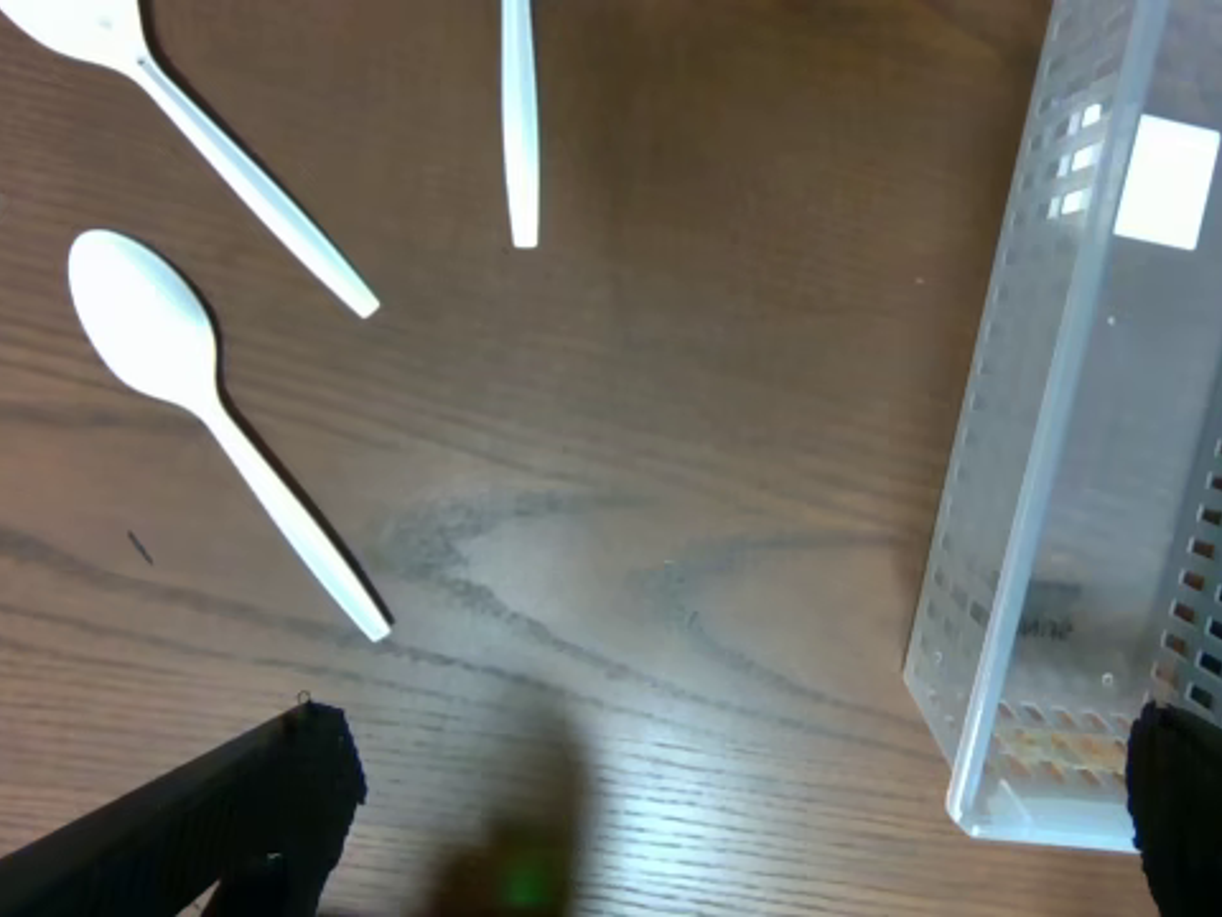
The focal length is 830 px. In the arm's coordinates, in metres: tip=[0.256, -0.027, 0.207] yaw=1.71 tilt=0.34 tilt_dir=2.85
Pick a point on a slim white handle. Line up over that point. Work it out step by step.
Slim white handle: pixel (235, 166)
Spot straight below the gripper: (642, 464)
Offset right in the image ≈ -0.136 m
Offset up in the image ≈ 0.103 m
Image right, in the arm's axes = (cos(yaw), sin(yaw)) = (cos(1.71), sin(1.71)) = (-0.139, 0.990)
Image up, in the arm's axes = (-sin(yaw), cos(yaw)) = (-0.990, -0.139)
Move = offset right × image right + offset up × image up = -0.136 × (-0.139, 0.990) + 0.103 × (-0.990, -0.139) = (-0.083, -0.149) m
Target = tip + move = (0.256, -0.027) + (-0.083, -0.149) = (0.173, -0.176) m
Length of the move = √((-0.083)² + (-0.149)²) = 0.171 m
Lined up to begin with (within 0.02 m)? 0.171 ≥ 0.02, so no
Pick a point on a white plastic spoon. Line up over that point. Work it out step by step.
White plastic spoon: pixel (518, 90)
Spot straight below the gripper: (642, 464)
Offset right in the image ≈ -0.042 m
Offset up in the image ≈ 0.131 m
Image right, in the arm's axes = (cos(yaw), sin(yaw)) = (cos(1.71), sin(1.71)) = (-0.139, 0.990)
Image up, in the arm's axes = (-sin(yaw), cos(yaw)) = (-0.990, -0.139)
Move = offset right × image right + offset up × image up = -0.042 × (-0.139, 0.990) + 0.131 × (-0.990, -0.139) = (-0.124, -0.060) m
Target = tip + move = (0.256, -0.027) + (-0.124, -0.060) = (0.132, -0.087) m
Length of the move = √((-0.124)² + (-0.060)²) = 0.138 m
Lined up to begin with (within 0.02 m)? 0.138 ≥ 0.02, so no
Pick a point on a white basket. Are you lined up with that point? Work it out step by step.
White basket: pixel (1220, 383)
Spot straight below the gripper: (642, 464)
Offset right in the image ≈ 0.233 m
Offset up in the image ≈ 0.031 m
Image right, in the arm's axes = (cos(yaw), sin(yaw)) = (cos(1.71), sin(1.71)) = (-0.139, 0.990)
Image up, in the arm's axes = (-sin(yaw), cos(yaw)) = (-0.990, -0.139)
Move = offset right × image right + offset up × image up = 0.233 × (-0.139, 0.990) + 0.031 × (-0.990, -0.139) = (-0.063, 0.226) m
Target = tip + move = (0.256, -0.027) + (-0.063, 0.226) = (0.193, 0.199) m
Length of the move = √((-0.063)² + 0.226²) = 0.235 m
Lined up (within 0.02 m)? 0.235 ≥ 0.02, so no
